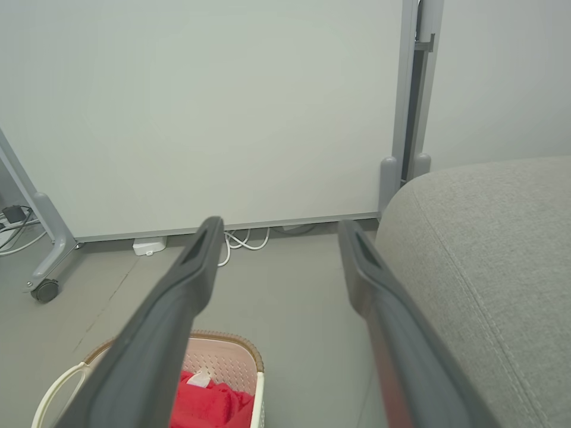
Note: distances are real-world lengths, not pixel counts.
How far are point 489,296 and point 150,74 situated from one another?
70.8 centimetres

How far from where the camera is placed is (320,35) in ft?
1.882

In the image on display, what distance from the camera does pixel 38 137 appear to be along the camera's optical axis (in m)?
0.702

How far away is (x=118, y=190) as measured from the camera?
2.570 ft

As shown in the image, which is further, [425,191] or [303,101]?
[303,101]

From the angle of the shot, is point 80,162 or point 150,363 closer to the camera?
point 150,363

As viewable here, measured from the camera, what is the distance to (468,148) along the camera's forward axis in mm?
697

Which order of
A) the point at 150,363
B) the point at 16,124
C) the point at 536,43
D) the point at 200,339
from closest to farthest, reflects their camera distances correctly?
the point at 150,363
the point at 200,339
the point at 536,43
the point at 16,124

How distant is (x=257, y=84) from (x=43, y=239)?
101.1cm

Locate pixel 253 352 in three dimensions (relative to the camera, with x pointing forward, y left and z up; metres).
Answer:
(0.419, 0.047, -0.201)

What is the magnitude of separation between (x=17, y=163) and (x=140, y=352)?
0.987 metres

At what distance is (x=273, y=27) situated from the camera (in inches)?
22.38

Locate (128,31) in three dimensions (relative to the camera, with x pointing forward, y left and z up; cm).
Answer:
(57.5, 32.2, 37.5)

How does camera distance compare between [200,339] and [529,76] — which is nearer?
[200,339]

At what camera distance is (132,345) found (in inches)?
2.41

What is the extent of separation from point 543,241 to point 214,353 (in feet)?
1.510

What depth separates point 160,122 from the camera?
677 mm

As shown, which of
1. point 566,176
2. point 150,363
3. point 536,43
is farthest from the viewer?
point 536,43

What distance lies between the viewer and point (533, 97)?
622 mm

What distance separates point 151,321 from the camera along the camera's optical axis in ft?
0.218

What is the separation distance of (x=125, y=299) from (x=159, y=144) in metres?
0.413

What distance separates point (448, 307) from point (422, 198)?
0.163 m

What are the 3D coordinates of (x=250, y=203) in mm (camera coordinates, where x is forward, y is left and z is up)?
(798, 99, 29)
